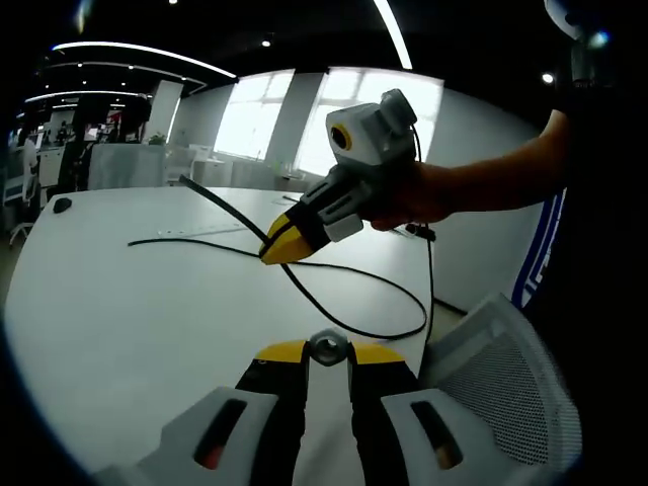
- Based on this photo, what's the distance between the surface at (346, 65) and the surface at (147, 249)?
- Around 140.9in.
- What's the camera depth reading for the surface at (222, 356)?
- Around 8.3in.
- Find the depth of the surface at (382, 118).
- Around 6.0in.
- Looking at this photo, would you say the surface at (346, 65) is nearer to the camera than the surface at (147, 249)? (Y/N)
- N.
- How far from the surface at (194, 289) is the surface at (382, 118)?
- Around 14.0in.
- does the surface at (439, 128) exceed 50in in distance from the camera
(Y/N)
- Y.
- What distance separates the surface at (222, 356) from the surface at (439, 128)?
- Around 108.1in.
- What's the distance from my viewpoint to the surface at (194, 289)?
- Around 12.0in.
